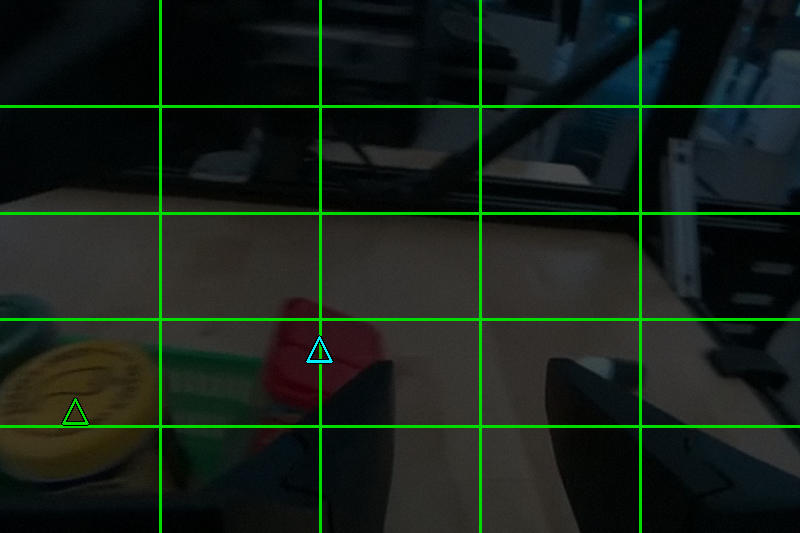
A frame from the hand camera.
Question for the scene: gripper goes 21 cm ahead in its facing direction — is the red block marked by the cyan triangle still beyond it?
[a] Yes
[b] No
b

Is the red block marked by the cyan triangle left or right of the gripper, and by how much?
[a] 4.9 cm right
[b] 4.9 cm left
b

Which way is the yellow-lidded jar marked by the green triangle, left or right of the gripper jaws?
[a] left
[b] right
a

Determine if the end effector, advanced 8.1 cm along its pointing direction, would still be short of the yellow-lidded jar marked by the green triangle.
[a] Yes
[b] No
b

